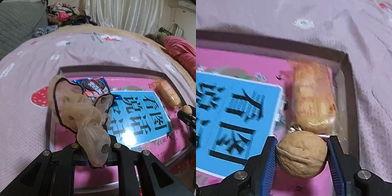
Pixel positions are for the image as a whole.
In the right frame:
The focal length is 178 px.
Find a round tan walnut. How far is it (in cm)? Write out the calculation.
Location: (302, 153)
Opposite edges: (277, 145), (326, 162)
Size in the image = sqrt((326 - 277)^2 + (162 - 145)^2) = 52 px
Physical size ≈ 3.3 cm
Depth = focal length * physical size / size in the image = 178 * 3.3 / 52 = 11.3 cm
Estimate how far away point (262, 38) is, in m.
0.222
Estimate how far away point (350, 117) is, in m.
0.167
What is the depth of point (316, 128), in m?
0.149
